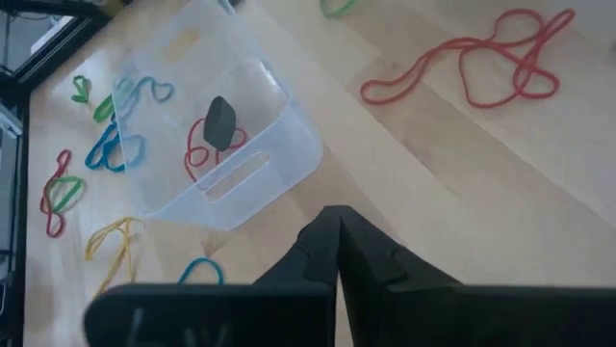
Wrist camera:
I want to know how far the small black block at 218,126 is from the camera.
about 30.2 centimeters
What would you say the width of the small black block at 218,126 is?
about 3.2 centimeters
